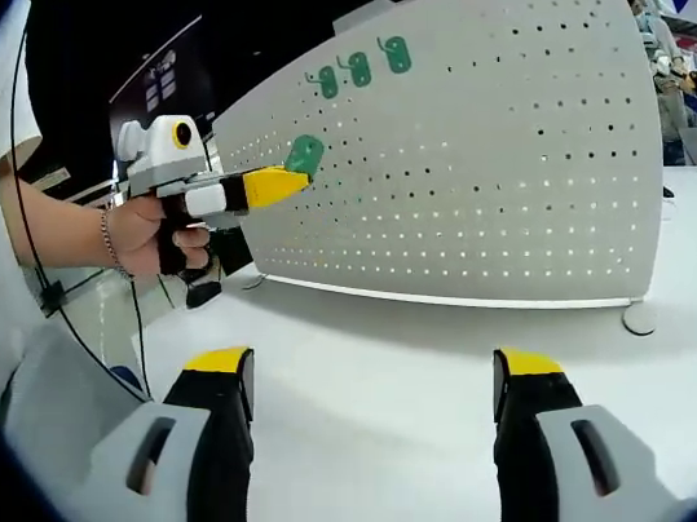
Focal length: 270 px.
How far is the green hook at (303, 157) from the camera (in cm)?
20.9
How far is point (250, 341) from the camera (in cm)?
36.1
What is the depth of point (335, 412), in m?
0.217
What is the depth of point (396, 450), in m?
0.164
